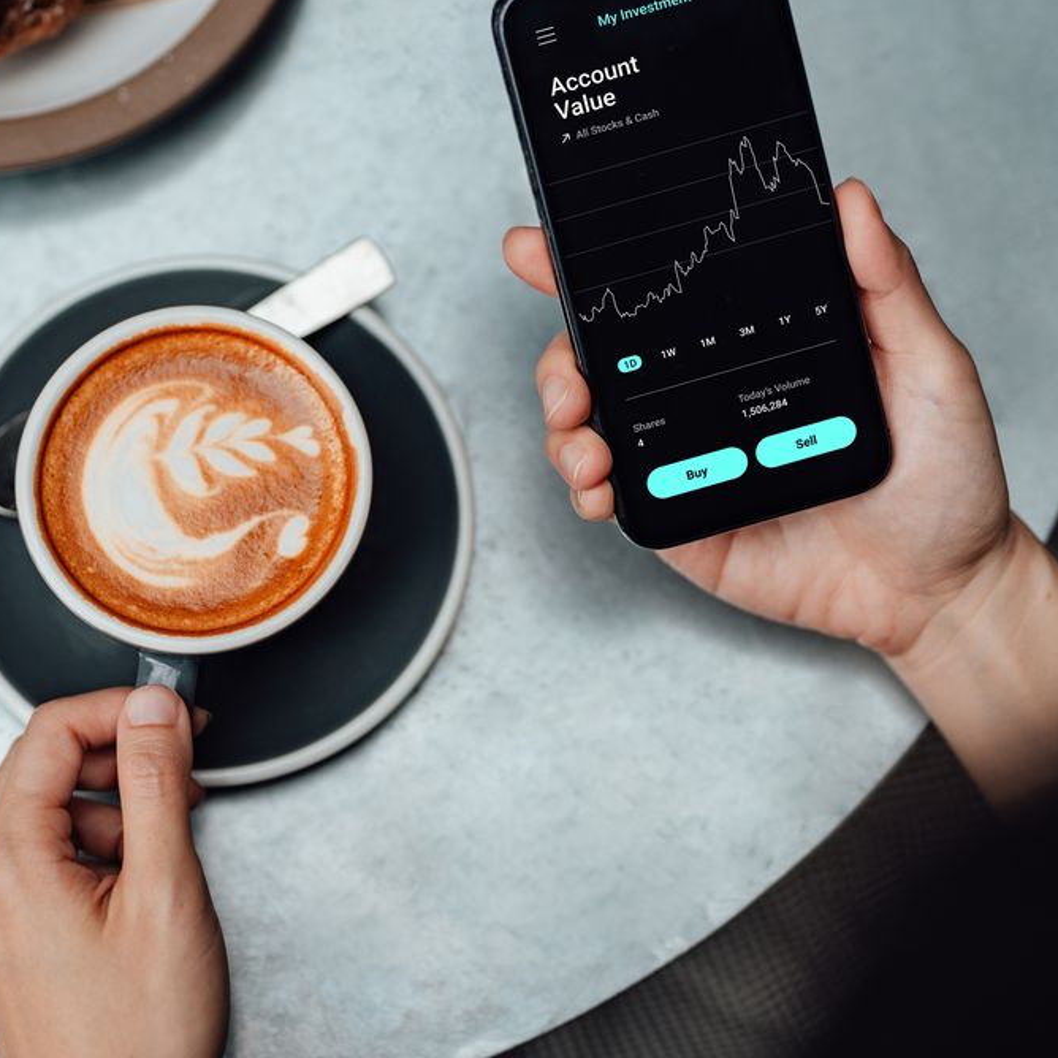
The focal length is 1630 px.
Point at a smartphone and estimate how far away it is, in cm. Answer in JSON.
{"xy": [694, 230], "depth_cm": 41.9}
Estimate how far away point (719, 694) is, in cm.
48.6
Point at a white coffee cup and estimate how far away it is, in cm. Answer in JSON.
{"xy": [92, 615], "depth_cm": 42.1}
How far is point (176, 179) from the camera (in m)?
0.494
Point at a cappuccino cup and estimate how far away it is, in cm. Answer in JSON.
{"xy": [194, 485], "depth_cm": 44.4}
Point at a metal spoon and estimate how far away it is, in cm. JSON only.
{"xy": [276, 308], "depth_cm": 45.8}
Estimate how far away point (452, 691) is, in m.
0.480
